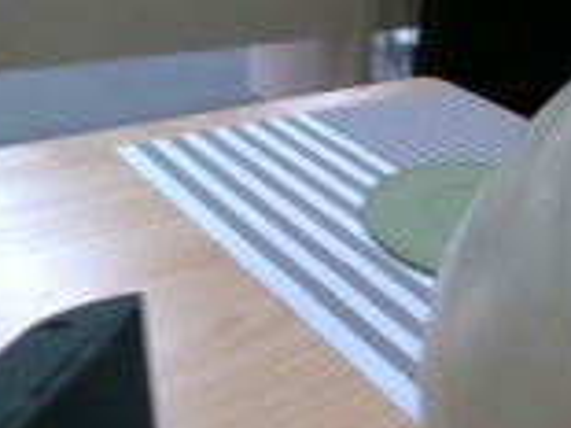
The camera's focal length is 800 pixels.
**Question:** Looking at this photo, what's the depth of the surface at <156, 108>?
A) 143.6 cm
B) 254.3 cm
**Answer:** B)

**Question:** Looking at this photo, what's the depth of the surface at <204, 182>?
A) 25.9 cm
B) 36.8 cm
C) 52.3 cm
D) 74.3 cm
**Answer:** C)

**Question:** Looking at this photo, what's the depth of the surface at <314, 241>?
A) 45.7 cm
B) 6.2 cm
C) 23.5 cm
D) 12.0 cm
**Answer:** A)

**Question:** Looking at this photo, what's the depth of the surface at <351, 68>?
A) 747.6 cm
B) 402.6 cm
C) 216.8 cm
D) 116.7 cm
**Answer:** C)

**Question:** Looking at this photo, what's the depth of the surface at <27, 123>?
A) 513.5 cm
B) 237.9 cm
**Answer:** B)

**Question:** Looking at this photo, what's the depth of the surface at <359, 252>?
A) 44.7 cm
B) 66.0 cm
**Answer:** A)

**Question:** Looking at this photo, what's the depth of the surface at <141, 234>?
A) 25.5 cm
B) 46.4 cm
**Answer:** B)

